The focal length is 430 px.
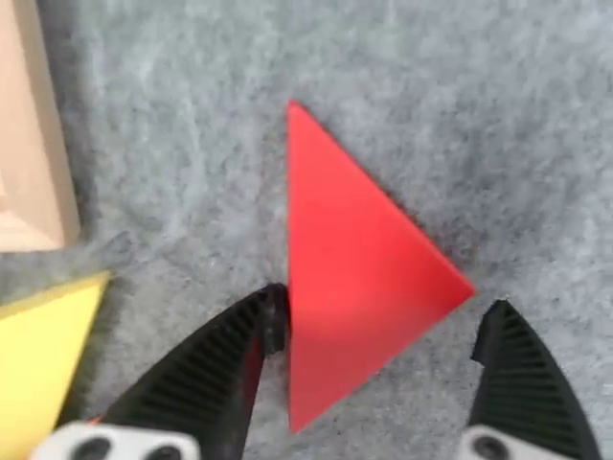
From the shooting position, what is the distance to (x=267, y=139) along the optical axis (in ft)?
0.327

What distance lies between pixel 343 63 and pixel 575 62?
0.056 metres

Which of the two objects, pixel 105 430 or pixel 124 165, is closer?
pixel 105 430

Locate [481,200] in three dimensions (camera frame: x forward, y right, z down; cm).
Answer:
(11.4, 4.4, -0.8)

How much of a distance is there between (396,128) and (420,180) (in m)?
0.015

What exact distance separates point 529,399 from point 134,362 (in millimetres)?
99

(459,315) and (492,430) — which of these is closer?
(492,430)

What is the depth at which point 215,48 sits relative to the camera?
0.296 feet

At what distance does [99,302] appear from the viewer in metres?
0.106

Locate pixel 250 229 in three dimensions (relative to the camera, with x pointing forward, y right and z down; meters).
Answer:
(0.108, -0.017, 0.000)

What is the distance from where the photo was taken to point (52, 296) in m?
0.104

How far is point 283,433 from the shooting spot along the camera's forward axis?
0.141m

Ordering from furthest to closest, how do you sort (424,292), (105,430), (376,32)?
1. (424,292)
2. (376,32)
3. (105,430)

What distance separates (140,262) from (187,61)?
0.162 ft

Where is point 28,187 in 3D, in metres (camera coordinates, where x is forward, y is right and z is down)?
(0.087, -0.058, -0.009)

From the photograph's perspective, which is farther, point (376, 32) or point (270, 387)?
point (270, 387)

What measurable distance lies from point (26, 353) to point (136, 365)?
2.7cm

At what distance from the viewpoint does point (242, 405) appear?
9.4 cm

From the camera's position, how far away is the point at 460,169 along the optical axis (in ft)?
0.360

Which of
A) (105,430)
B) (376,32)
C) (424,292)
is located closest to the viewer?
(105,430)

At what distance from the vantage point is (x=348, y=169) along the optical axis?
10.0 centimetres

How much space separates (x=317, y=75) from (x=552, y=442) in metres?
0.084

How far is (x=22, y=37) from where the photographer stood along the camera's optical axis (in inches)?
3.00
